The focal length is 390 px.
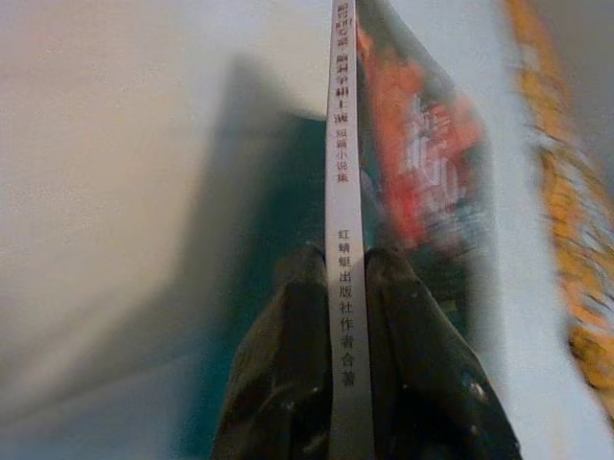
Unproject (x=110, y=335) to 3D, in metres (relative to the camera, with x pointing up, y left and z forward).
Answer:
(-0.033, 0.064, 0.124)

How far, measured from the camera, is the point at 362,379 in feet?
0.239

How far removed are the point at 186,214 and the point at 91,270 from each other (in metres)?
0.042

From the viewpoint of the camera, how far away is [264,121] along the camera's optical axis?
0.202 metres

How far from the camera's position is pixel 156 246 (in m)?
0.142

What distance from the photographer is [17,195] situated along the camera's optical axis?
0.115m

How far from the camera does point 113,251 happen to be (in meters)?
0.131

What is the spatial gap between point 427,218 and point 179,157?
108 millimetres

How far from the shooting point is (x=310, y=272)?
78mm

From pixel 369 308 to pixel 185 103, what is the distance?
137 mm

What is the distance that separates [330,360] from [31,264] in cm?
9.8

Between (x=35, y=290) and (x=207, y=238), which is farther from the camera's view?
(x=207, y=238)

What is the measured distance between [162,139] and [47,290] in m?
0.071

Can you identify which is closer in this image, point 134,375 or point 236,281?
point 134,375

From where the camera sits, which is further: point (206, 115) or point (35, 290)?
point (206, 115)

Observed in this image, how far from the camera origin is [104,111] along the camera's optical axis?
142mm

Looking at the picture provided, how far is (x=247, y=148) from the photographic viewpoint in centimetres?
18.9

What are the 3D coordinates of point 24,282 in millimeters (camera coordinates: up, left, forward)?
(-14, 82, 111)

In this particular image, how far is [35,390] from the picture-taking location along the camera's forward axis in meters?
0.107

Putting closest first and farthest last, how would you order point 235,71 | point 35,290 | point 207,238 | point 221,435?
point 221,435
point 35,290
point 207,238
point 235,71

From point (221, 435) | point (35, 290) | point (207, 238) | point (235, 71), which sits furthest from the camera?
point (235, 71)

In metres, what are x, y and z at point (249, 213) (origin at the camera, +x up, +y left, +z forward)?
(0.009, 0.028, 0.178)

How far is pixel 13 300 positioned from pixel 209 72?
12.8 centimetres
